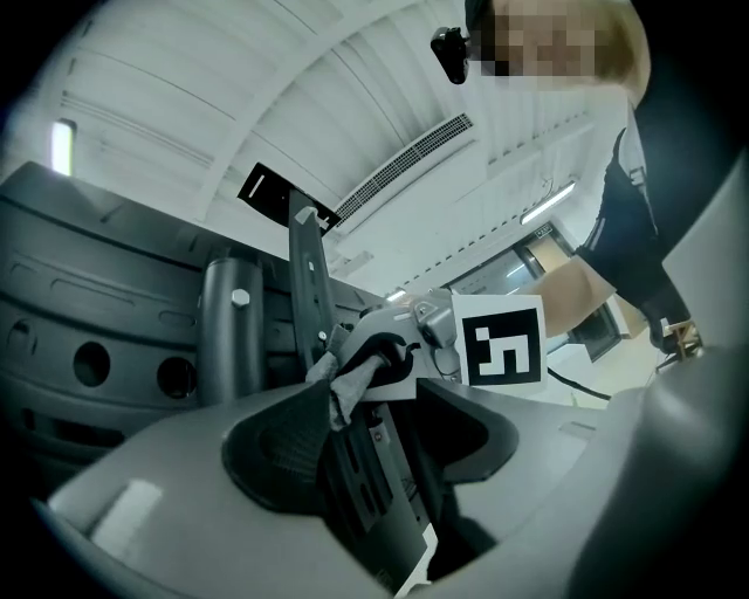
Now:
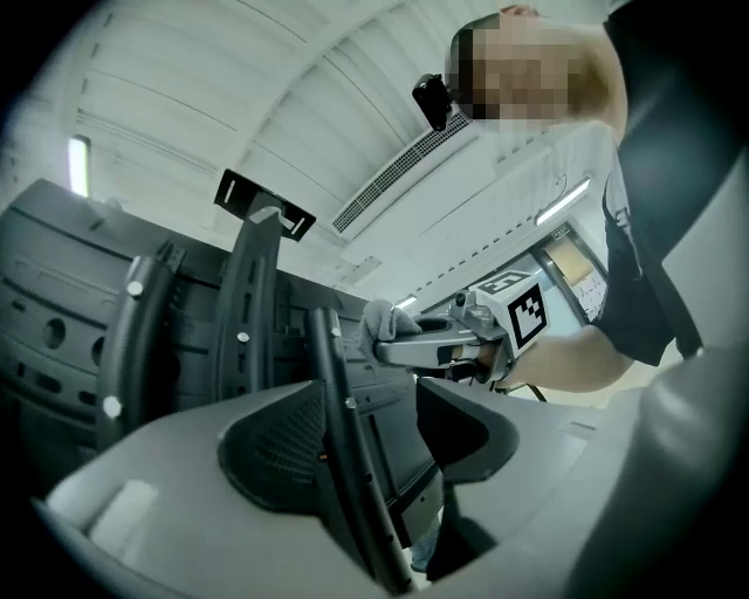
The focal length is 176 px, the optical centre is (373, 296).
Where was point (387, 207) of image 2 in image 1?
[384, 204]
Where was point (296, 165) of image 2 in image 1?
[295, 158]
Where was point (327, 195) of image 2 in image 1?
[324, 190]
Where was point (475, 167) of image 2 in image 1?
[469, 169]
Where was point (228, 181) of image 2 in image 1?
[257, 176]
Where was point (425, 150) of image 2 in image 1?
[424, 150]
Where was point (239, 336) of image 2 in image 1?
[320, 337]
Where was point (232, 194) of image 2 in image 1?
[257, 190]
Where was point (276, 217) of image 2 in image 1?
[313, 216]
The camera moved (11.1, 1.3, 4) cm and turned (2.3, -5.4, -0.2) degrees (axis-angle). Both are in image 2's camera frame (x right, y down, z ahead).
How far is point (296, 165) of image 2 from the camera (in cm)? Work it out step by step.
Same point in image 1: (295, 158)
Lens distortion: too large to triangulate
Depth by eye ~ 112.3 cm
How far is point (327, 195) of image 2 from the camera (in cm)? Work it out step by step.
Same point in image 1: (324, 190)
Lens distortion: too large to triangulate
Depth by eye ~ 142.7 cm
